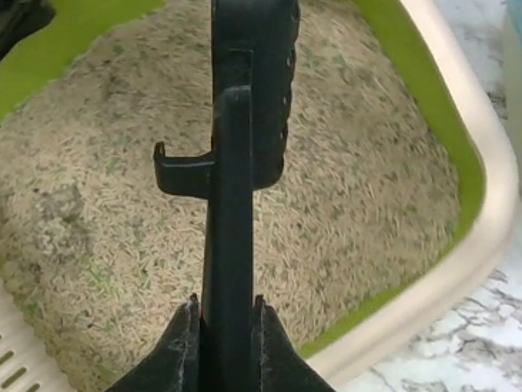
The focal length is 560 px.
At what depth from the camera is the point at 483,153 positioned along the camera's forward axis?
268 mm

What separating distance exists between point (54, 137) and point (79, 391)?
178mm

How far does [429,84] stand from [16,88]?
27.5 centimetres

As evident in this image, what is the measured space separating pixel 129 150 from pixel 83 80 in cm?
5.9

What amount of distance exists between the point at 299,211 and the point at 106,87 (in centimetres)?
15.9

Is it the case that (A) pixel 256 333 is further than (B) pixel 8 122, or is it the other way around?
(B) pixel 8 122

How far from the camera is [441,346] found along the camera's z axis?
38.2 centimetres

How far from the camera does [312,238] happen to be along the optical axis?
380 millimetres

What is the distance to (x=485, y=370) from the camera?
1.243 ft

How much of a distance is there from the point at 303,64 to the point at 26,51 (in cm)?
18.3

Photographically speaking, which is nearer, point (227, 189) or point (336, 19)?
point (227, 189)

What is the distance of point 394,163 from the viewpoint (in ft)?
1.23

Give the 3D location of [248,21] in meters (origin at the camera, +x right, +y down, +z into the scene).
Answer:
(-0.004, -0.054, 0.181)

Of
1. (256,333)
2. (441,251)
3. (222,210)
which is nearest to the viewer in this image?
(256,333)

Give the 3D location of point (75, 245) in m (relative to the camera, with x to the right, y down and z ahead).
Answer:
(-0.130, 0.035, 0.391)

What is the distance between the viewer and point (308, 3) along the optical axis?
1.260 ft

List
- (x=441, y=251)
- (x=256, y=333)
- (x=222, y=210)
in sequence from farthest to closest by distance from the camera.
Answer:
(x=441, y=251) > (x=222, y=210) > (x=256, y=333)

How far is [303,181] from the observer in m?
0.38

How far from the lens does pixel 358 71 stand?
38.3cm

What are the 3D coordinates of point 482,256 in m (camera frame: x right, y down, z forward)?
(0.107, 0.029, 0.269)

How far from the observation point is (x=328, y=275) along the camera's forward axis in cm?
37.5

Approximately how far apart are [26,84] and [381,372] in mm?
318
